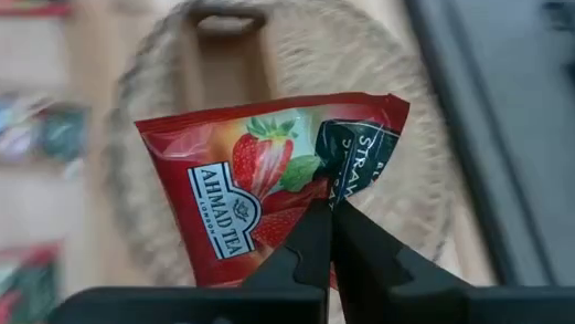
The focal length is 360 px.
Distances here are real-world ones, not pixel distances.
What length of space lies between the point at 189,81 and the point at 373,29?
0.26m

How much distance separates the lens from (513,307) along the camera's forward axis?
0.118 feet

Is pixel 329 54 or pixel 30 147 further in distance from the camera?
pixel 329 54

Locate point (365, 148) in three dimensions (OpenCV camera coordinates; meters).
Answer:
(0.024, -0.004, 0.108)

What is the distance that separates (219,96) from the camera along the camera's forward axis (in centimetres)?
32.7

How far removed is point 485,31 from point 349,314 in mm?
2310

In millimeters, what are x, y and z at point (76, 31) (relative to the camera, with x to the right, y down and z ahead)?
(-176, -109, 298)

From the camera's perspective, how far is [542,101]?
200.7 cm

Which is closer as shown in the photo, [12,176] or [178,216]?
[178,216]

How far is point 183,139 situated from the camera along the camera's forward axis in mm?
100

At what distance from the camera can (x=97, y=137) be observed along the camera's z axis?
0.29 metres

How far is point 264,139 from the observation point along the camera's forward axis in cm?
10.4

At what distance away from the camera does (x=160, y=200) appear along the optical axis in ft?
0.96

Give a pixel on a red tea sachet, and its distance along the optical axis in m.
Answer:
(263, 186), 0.106 m

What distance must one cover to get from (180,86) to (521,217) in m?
1.89

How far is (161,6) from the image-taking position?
33.4 cm

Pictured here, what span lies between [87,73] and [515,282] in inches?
19.77

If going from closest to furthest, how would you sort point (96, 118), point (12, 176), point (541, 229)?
point (12, 176), point (96, 118), point (541, 229)
